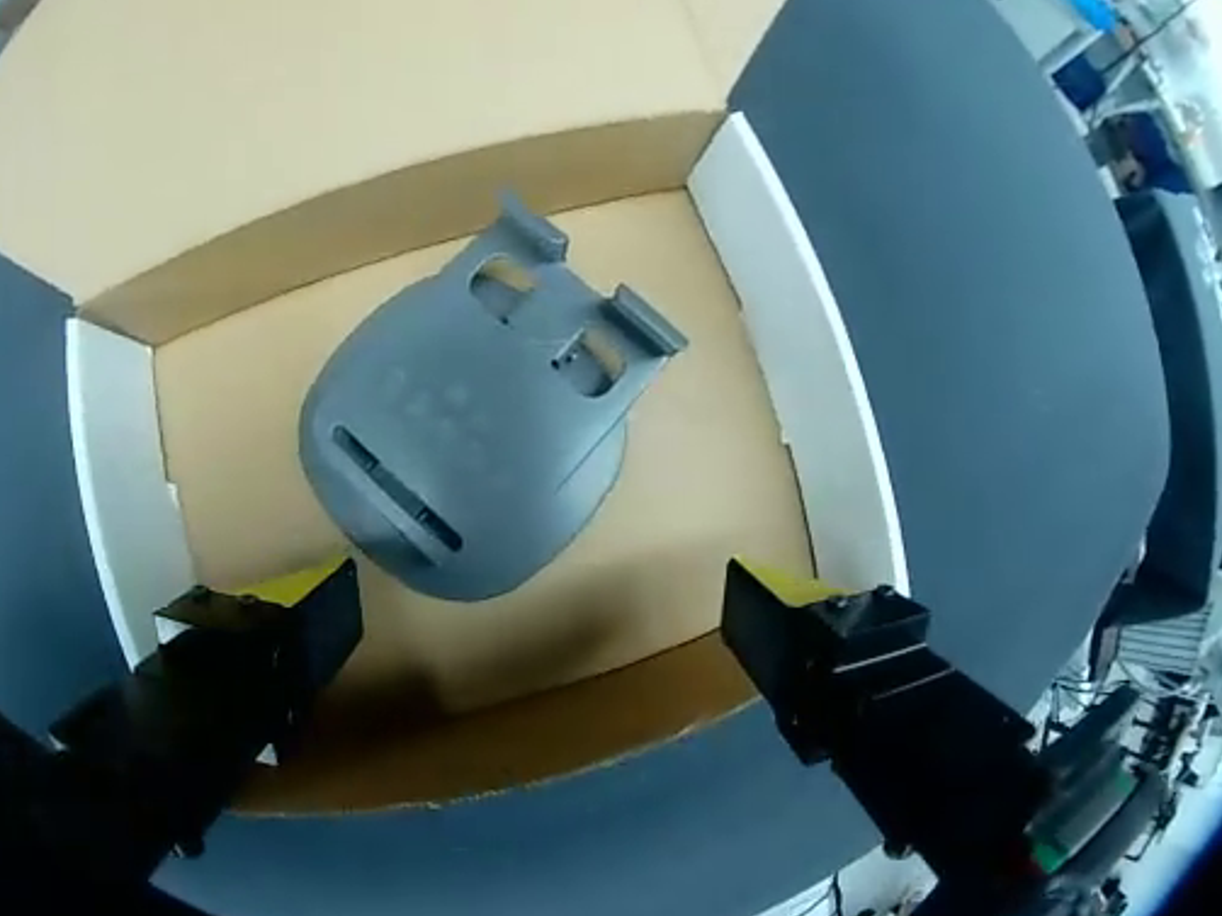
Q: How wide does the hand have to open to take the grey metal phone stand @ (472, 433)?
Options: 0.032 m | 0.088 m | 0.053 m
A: 0.088 m
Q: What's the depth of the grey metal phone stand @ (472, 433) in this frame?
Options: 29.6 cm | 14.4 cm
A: 14.4 cm
